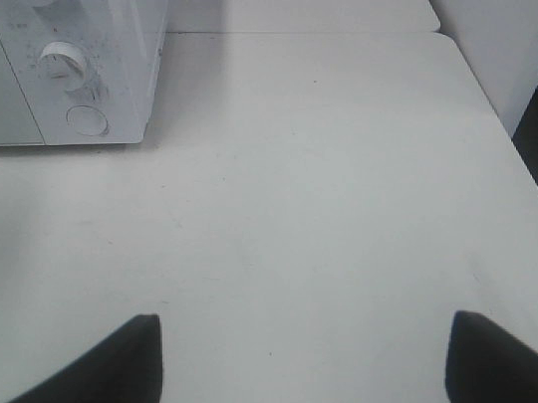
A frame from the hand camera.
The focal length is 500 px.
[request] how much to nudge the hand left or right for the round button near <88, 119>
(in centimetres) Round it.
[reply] For the round button near <88, 119>: 20 centimetres left.
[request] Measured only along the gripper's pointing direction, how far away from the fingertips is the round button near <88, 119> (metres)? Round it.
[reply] Something like 0.38 metres.
